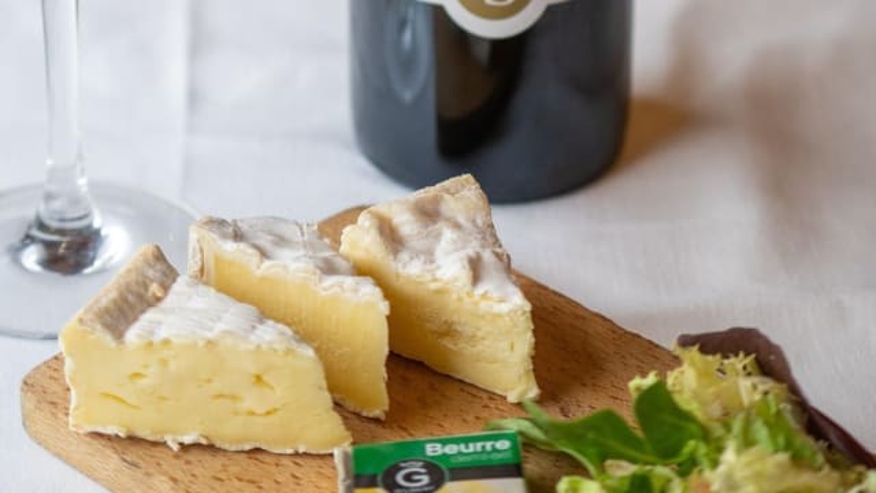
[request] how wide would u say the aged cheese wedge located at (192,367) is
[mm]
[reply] About 37 mm across.
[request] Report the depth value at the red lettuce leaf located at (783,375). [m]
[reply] Roughly 0.671 m from the viewpoint.
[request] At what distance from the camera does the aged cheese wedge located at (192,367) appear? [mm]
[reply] Its depth is about 685 mm.
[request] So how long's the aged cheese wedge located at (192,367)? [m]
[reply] It measures roughly 0.070 m.
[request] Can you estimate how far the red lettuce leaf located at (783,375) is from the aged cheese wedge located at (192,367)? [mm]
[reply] They're about 136 mm apart.
